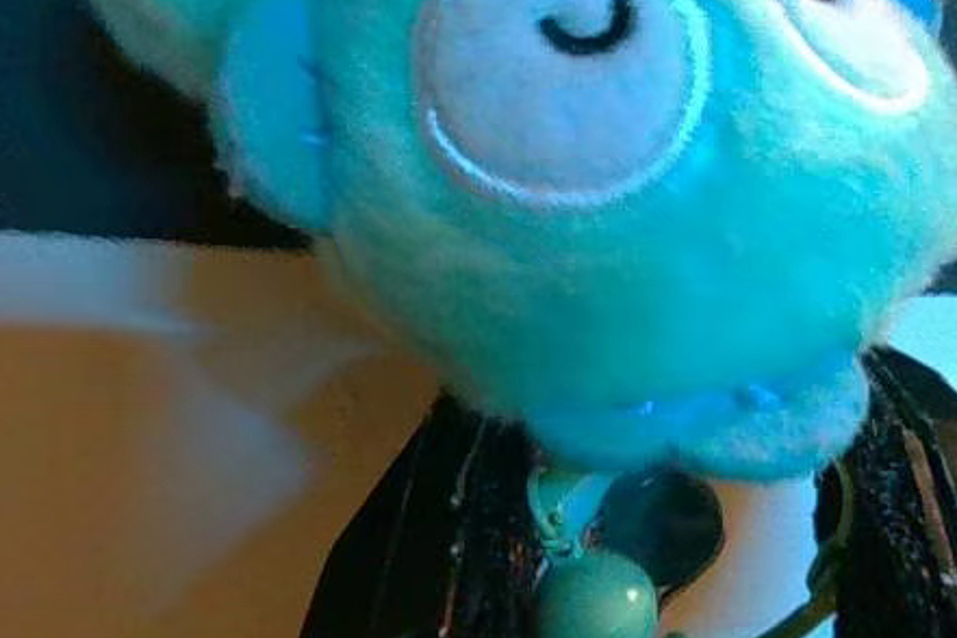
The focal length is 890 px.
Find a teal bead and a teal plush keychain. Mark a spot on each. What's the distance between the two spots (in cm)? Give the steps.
Teal bead: at (597, 600), depth ≈ 8.8 cm
Teal plush keychain: at (554, 24), depth ≈ 6.7 cm
Offset in the image plane ≈ 5.2 cm
Depth offset = 8.8 − 6.7 = 2.1 cm
Total distance = √(offset in the image plane² + depth offset²) = √(5.2² + 2.1²) = 5.6 cm
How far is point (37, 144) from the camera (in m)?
0.109
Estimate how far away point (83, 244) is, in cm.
11.1
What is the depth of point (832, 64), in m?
0.073
